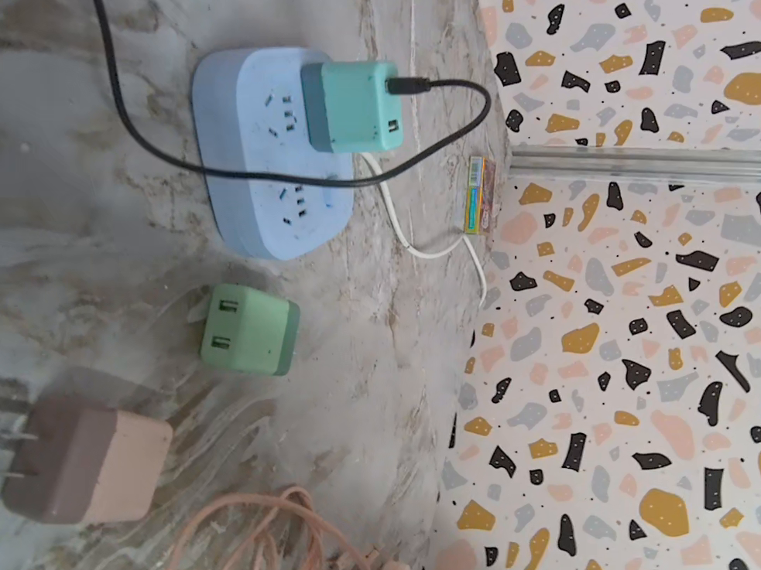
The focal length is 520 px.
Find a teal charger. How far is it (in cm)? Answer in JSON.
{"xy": [355, 112], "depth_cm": 26.7}
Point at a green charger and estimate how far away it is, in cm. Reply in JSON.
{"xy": [252, 322], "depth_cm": 26.8}
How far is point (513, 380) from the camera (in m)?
0.795
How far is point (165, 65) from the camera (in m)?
0.229
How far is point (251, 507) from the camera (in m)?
0.325
